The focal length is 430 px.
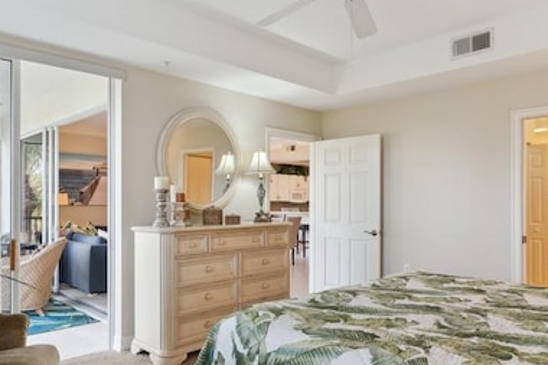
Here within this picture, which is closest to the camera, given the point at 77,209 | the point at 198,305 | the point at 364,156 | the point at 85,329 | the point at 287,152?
the point at 198,305

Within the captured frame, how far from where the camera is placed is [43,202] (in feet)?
16.4

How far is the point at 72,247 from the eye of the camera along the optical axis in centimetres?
531

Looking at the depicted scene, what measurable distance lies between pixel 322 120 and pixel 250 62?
2.03m

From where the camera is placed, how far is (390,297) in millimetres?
2209

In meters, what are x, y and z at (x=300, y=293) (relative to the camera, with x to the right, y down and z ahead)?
(0.37, 1.63, 6.21)

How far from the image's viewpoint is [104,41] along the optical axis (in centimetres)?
314

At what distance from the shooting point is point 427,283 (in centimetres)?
262

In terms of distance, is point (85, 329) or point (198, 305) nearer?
point (198, 305)

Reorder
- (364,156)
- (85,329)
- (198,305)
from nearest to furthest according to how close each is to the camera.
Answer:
(198,305) → (85,329) → (364,156)

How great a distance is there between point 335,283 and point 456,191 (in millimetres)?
1682

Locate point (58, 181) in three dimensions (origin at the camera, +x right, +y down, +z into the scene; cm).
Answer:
(-291, -2, 556)

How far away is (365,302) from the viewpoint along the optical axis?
211 cm

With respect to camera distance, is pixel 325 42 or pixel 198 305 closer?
pixel 198 305

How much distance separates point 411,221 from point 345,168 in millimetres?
968

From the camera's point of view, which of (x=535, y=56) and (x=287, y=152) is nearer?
(x=535, y=56)

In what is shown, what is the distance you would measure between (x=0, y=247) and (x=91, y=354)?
3.90 ft

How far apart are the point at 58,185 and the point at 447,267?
4910 mm

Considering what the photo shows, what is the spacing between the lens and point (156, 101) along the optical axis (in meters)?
3.88

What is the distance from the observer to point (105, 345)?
367cm

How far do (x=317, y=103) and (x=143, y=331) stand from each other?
3.20 meters

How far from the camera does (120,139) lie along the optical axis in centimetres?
360

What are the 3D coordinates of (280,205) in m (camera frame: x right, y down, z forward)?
(0.14, 0.64, 11.61)
